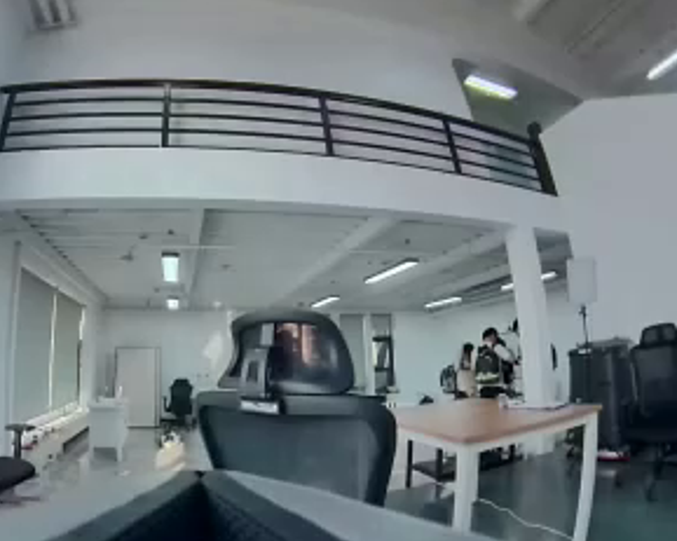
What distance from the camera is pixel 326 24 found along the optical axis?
383.2cm

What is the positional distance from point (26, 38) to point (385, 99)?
396.7cm

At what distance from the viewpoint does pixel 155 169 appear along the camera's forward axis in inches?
95.36

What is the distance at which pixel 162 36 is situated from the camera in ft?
9.828

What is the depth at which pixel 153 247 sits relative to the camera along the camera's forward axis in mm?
3800

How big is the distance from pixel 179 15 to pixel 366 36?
217.9cm

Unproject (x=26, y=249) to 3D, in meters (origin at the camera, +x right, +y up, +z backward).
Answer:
(-3.247, 0.289, -2.789)

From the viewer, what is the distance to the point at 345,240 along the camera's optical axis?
14.599 ft

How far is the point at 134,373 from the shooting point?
16.874ft

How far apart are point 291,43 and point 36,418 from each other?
5.552 m

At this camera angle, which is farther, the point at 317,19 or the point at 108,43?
the point at 317,19

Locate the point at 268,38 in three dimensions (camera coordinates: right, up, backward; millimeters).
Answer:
(-594, 2510, -3468)

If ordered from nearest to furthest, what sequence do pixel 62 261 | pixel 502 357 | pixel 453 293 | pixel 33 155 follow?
pixel 33 155
pixel 62 261
pixel 502 357
pixel 453 293

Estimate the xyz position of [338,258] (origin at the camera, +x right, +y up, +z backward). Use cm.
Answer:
(0.5, 15.3, -477.9)

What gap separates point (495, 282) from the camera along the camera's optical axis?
712.3cm

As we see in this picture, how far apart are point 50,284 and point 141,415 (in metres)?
2.870

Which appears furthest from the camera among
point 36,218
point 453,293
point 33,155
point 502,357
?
point 453,293

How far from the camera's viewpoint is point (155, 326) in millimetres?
5672

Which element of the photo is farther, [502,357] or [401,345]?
[401,345]

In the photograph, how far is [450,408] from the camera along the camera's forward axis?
2254mm

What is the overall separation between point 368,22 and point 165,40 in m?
2.472

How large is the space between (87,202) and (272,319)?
2347mm

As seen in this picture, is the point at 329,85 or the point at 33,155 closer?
the point at 33,155
